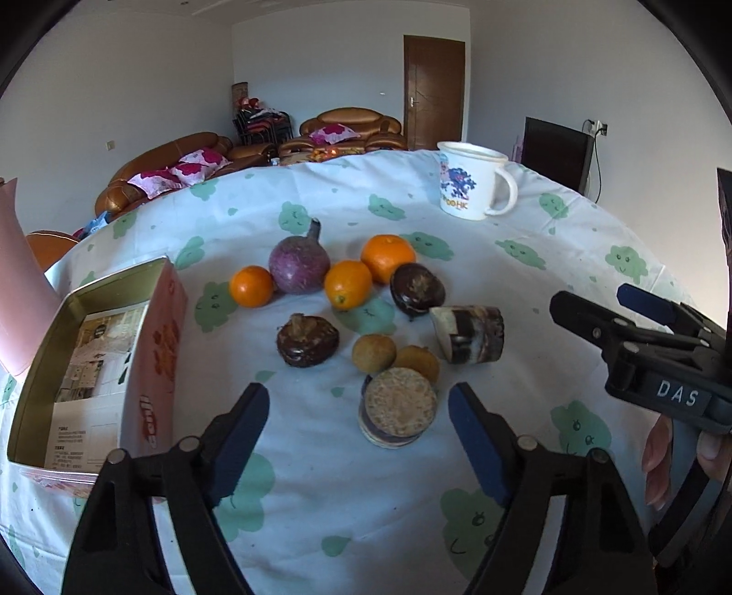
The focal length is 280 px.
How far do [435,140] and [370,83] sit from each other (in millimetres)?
1304

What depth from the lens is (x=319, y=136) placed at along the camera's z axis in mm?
2872

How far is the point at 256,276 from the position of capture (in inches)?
8.08

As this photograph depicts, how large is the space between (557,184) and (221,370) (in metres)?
0.537

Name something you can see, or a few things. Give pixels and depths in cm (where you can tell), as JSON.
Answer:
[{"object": "cloud-print tablecloth", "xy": [526, 256], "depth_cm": 27.7}, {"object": "open pink tin box", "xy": [92, 366]}, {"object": "stem", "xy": [298, 267], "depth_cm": 20.4}]

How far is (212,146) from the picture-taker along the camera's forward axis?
256.7 cm

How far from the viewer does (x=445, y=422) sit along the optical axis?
0.146 metres

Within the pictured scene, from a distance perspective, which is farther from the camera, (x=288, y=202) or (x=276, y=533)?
(x=288, y=202)

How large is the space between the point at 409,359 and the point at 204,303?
18.9 centimetres

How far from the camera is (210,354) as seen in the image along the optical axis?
186 mm

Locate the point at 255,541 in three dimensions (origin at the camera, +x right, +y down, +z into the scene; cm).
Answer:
(-5.0, 11.1, 9.5)

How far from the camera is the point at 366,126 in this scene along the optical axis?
9.926ft

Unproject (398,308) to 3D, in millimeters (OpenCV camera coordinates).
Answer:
(30, -4, 204)

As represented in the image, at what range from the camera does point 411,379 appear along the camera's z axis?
130 millimetres

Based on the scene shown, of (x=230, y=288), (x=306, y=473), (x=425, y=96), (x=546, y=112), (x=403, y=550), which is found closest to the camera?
(x=403, y=550)

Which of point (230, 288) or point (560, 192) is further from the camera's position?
point (560, 192)

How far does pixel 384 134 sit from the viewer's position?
2953mm

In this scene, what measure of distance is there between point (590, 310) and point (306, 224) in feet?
1.028
